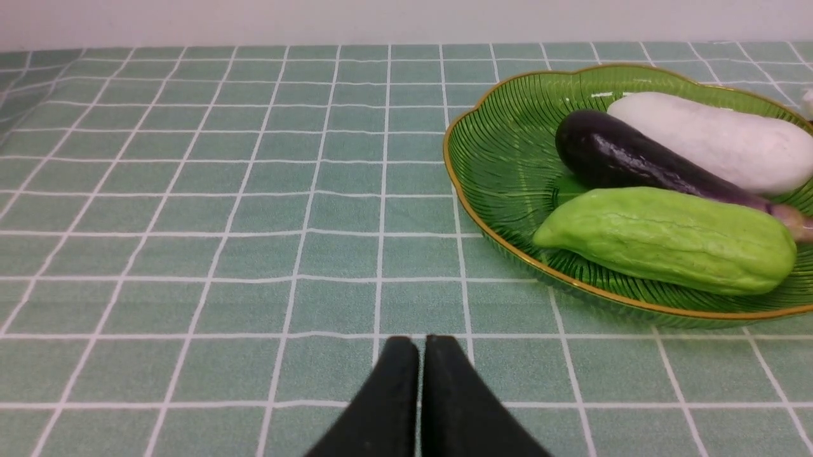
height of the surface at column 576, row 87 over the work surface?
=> 0.035 metres.
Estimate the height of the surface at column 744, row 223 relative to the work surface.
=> 0.043 metres.
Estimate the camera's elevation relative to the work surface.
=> 0.233 metres.
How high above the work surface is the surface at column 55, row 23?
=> 0.023 metres.
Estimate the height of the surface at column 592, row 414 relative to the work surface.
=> 0.000 metres.
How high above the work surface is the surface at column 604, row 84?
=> 0.038 metres.
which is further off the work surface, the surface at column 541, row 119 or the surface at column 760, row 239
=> The surface at column 760, row 239.
